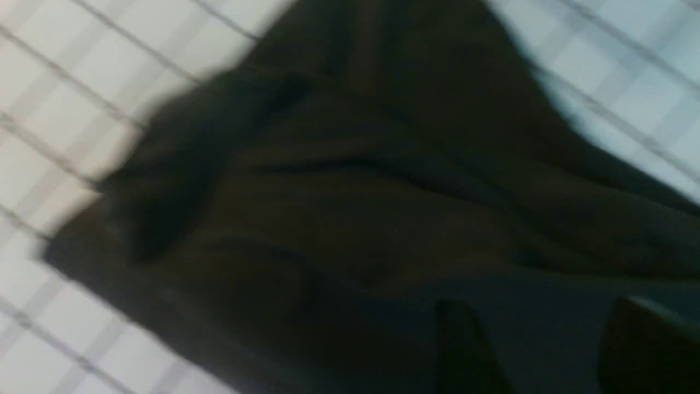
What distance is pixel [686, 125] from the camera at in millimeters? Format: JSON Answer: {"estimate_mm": 274}
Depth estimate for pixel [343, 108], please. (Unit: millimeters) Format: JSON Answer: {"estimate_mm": 272}
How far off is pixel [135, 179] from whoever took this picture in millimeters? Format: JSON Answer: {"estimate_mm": 279}
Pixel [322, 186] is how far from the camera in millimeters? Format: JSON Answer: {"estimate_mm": 275}
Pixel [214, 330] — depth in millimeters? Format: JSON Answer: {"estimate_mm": 272}
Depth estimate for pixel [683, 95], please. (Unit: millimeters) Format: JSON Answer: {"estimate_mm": 274}
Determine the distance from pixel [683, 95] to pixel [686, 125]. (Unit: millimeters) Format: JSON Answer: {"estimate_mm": 17}
